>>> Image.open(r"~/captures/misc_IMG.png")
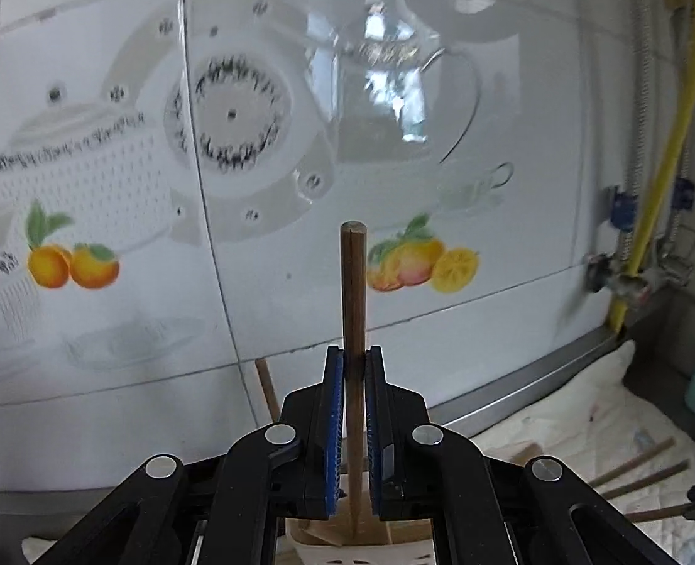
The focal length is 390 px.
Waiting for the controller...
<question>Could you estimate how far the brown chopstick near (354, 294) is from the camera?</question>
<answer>11.3 cm.</answer>
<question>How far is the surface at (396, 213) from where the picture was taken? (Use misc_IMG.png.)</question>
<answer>26.1 cm.</answer>
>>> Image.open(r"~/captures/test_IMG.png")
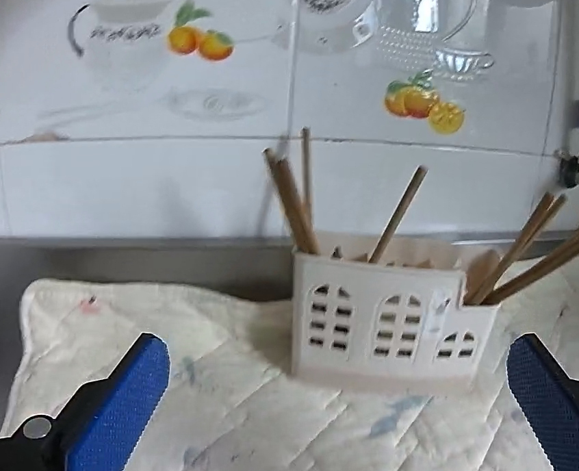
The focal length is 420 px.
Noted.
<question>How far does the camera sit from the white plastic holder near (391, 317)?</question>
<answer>36.0 cm.</answer>
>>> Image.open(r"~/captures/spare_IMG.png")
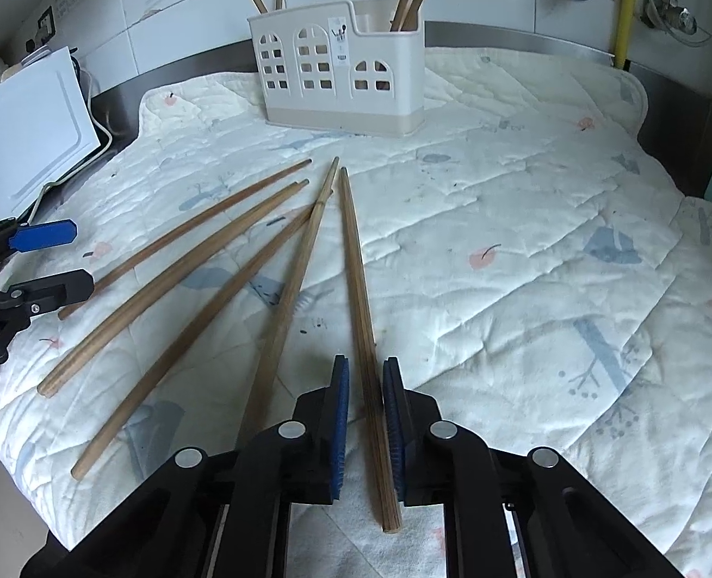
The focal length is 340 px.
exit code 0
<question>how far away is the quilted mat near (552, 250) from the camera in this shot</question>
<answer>17.3 cm.</answer>
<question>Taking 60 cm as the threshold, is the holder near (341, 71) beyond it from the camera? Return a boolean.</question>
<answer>False</answer>
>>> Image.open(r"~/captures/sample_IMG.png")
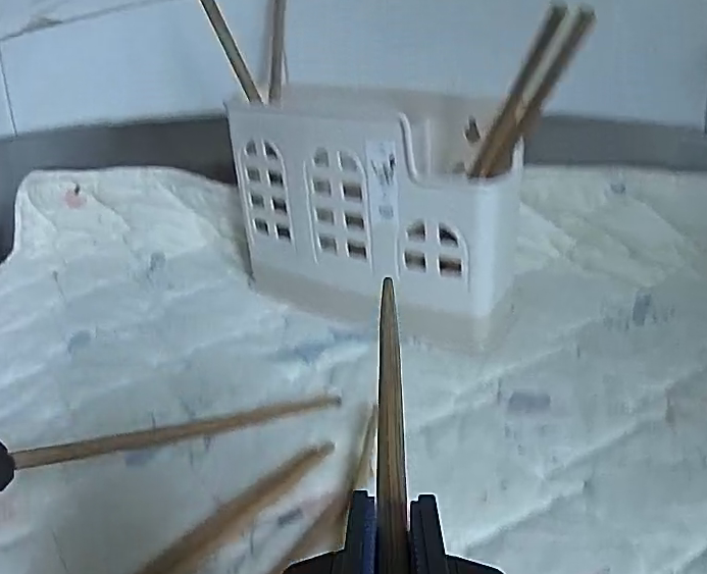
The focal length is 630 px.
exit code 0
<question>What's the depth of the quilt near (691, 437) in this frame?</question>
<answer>29.0 cm.</answer>
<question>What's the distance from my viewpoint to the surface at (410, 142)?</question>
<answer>33.9 cm.</answer>
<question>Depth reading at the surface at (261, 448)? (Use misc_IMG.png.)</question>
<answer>7.6 cm.</answer>
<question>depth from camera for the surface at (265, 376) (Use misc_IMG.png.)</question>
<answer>27.2 cm.</answer>
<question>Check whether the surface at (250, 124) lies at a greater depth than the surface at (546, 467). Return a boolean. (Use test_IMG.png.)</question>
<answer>True</answer>
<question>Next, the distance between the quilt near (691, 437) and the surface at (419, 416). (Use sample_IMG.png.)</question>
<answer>14.8 cm.</answer>
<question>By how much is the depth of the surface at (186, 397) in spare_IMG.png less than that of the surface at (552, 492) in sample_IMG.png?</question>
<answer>13.7 cm.</answer>
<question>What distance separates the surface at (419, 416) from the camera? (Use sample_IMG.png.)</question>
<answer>32.8 cm.</answer>
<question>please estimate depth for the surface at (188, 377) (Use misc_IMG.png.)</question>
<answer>25.3 cm.</answer>
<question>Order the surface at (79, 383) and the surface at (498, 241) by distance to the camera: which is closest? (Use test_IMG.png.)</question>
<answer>The surface at (79, 383).</answer>
